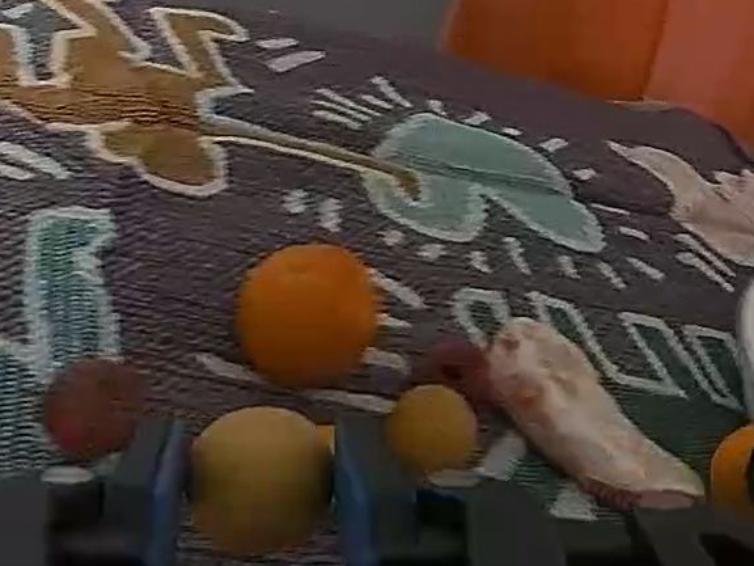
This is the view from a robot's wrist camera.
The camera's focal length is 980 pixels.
[request] Would a 100 millimeters slot accommodate the small orange fruit at [308, 300] widthwise? Answer yes or no.
[reply] yes
